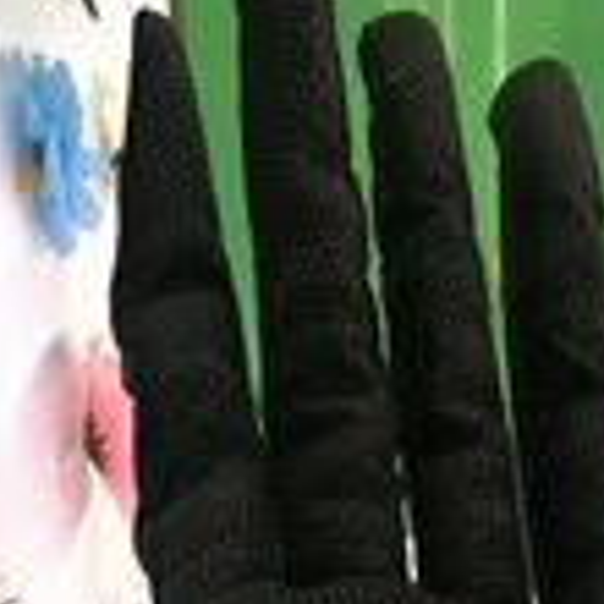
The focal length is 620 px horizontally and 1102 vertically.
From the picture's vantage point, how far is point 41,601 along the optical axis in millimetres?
276

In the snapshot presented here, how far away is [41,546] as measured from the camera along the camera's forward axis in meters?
0.28

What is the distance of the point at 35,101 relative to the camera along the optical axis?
297mm

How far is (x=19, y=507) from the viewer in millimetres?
265

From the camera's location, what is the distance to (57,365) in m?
0.30

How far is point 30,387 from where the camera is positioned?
0.916 ft

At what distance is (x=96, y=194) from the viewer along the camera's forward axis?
1.113 feet
